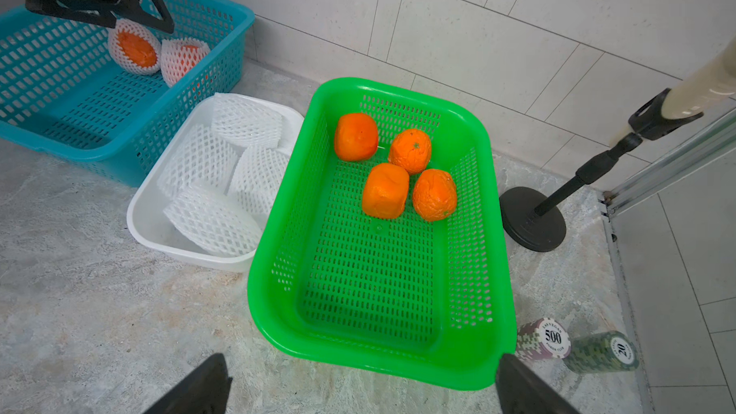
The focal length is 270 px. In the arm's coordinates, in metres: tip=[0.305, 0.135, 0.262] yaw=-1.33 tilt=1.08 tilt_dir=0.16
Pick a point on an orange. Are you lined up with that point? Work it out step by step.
Orange: pixel (384, 194)
Spot straight below the gripper: (325, 399)
Error right in the picture ≈ 0.060 m
Error up in the picture ≈ 0.219 m
Picture right, in the arm's axes = (cos(yaw), sin(yaw)) = (cos(-1.33), sin(-1.33)) = (0.238, -0.971)
Picture up, in the arm's axes = (-sin(yaw), cos(yaw)) = (0.971, 0.238)
Move = error right * picture right + error up * picture up = 0.060 * (0.238, -0.971) + 0.219 * (0.971, 0.238) = (0.227, -0.006) m
Goal = tip + move = (0.305, 0.135) + (0.227, -0.006) = (0.532, 0.129) m
Distance to move = sqrt(0.227^2 + (-0.006)^2) = 0.227 m
Lined up (within 0.02 m)? 0.227 >= 0.02, so no
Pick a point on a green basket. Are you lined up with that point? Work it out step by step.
Green basket: pixel (371, 294)
Spot straight below the gripper: (325, 399)
Error right in the picture ≈ 0.052 m
Error up in the picture ≈ 0.110 m
Picture right, in the arm's axes = (cos(yaw), sin(yaw)) = (cos(-1.33), sin(-1.33)) = (0.238, -0.971)
Picture up, in the arm's axes = (-sin(yaw), cos(yaw)) = (0.971, 0.238)
Move = error right * picture right + error up * picture up = 0.052 * (0.238, -0.971) + 0.110 * (0.971, 0.238) = (0.119, -0.024) m
Goal = tip + move = (0.305, 0.135) + (0.119, -0.024) = (0.424, 0.111) m
Distance to move = sqrt(0.119^2 + (-0.024)^2) = 0.121 m
Lined up (within 0.02 m)? 0.121 >= 0.02, so no
